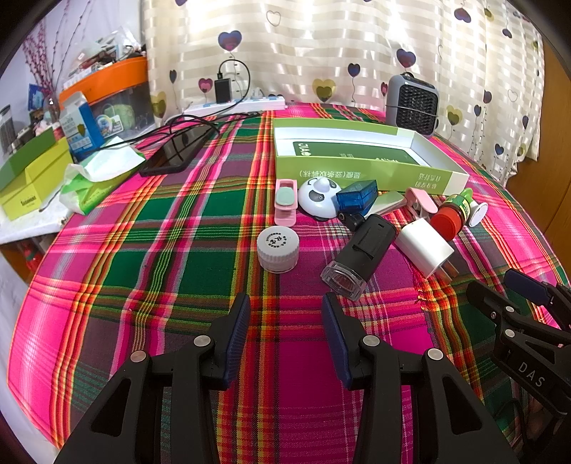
Confirm or deny: the white screw cap is wider than 6 centimeters. (Y/N)
N
Estimate, in the real 3D scene, the distance from the panda-faced round gadget at x=318, y=197 to the white screw cap at x=277, y=249. No need to be exact. Tell me briefly.
About 7 centimeters, straight-line.
How far apart are the power strip at x=240, y=107 and the pink clip at x=286, y=202 in real space, point to point? No need to be exact. Tell me briefly.
Estimated: 43 centimeters.
which of the panda-faced round gadget and the white screw cap does the camera see from farther away
Answer in a sentence.
My answer is the panda-faced round gadget.
Camera distance of the white plug adapter? No need to be exact. Answer in a sentence.
That's 13 centimeters.
Can you tell me whether the pink clip or the power strip is closer to the camera? Tell me briefly.
the pink clip
